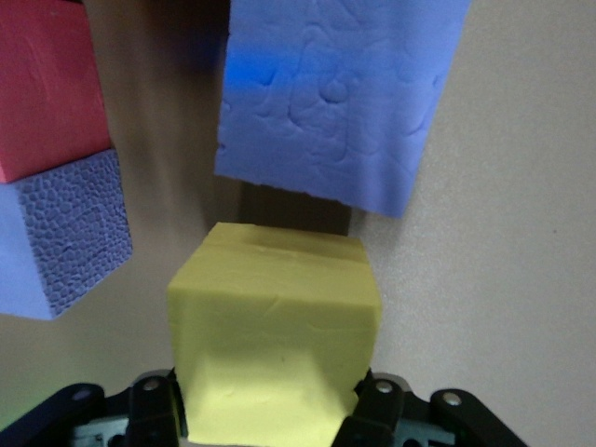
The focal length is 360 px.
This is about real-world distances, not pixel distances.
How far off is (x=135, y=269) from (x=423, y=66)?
7.00 inches

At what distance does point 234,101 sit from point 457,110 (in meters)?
0.10

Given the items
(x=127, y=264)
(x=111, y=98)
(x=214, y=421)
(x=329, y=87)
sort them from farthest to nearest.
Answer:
1. (x=127, y=264)
2. (x=111, y=98)
3. (x=214, y=421)
4. (x=329, y=87)

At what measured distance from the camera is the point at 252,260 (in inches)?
4.98

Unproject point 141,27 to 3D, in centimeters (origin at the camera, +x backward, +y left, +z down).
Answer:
(-15.0, 6.7, -8.4)

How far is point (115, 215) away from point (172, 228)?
2.8 centimetres

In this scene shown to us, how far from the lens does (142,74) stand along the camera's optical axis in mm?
157

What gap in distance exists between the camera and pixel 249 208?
17.7cm

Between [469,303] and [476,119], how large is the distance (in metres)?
0.09

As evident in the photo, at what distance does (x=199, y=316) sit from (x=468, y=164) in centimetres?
12.5

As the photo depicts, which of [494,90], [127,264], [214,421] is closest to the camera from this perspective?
[214,421]

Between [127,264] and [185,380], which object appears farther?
[127,264]

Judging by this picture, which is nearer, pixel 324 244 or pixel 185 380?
pixel 185 380

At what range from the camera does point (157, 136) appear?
0.552ft

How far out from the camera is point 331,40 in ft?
0.30

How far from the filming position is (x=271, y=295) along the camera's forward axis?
0.344ft

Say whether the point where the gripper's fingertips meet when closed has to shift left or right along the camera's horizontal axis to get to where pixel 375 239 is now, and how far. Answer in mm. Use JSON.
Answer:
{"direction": "right", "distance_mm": 46}

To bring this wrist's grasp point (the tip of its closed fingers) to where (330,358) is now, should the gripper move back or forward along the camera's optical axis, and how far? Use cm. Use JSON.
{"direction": "back", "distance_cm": 5.4}

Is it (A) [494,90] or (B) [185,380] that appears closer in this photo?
(B) [185,380]

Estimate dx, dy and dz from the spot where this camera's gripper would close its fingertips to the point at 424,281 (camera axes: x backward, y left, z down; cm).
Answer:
(-1.6, -7.2, -3.5)

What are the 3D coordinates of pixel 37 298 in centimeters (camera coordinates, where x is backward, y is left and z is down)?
(-14.1, 10.4, 2.8)

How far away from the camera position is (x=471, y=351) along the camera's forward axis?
0.633 ft

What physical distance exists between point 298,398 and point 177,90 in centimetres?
13.4

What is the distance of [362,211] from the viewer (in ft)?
0.56

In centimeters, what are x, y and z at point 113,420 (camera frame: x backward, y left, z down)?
(-10.3, 5.4, 5.6)

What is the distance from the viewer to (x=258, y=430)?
0.12 m

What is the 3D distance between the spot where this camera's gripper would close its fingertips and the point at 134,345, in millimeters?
113
